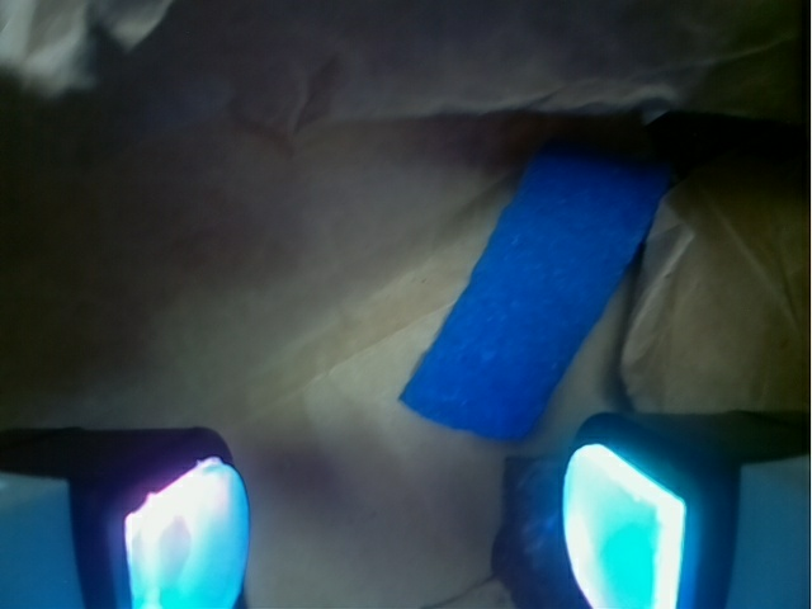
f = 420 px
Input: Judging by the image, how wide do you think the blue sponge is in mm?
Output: The span of the blue sponge from edge to edge is 26 mm.
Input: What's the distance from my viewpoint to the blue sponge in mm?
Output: The camera is separated from the blue sponge by 86 mm.
